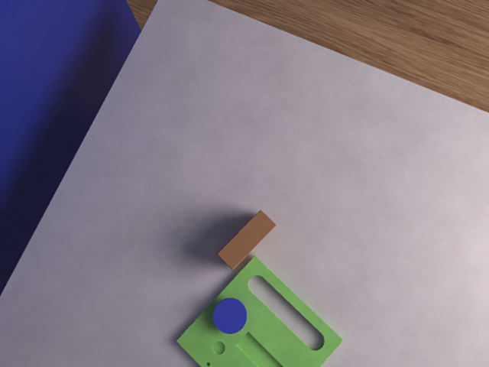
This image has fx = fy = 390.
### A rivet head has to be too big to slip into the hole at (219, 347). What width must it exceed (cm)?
1.8

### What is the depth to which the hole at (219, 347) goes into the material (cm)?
0.3

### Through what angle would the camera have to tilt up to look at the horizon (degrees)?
80

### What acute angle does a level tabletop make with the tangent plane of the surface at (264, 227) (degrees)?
0

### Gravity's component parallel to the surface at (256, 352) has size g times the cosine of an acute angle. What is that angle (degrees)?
90

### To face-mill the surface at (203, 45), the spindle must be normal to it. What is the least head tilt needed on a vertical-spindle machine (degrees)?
0

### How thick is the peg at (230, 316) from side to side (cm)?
4.8

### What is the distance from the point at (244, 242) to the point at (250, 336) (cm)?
14.5

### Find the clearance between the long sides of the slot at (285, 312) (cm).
2.7

